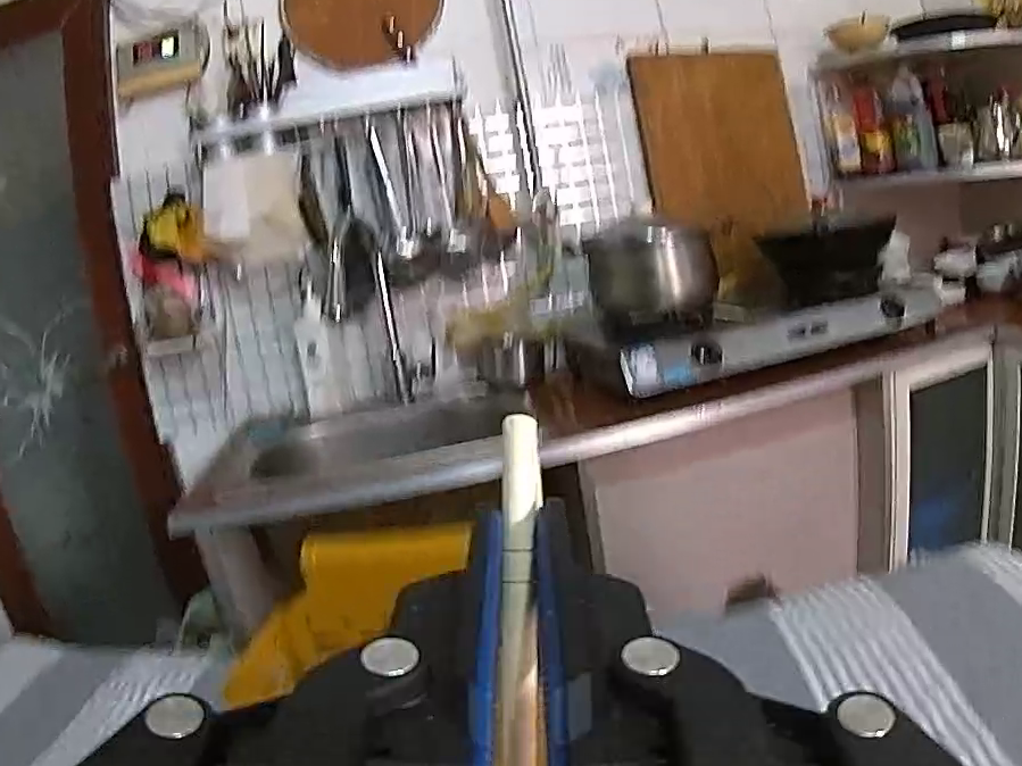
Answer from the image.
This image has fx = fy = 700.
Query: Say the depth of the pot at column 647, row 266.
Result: Somewhere near 121.3 centimeters.
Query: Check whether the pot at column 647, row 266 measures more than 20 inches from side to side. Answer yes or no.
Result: no
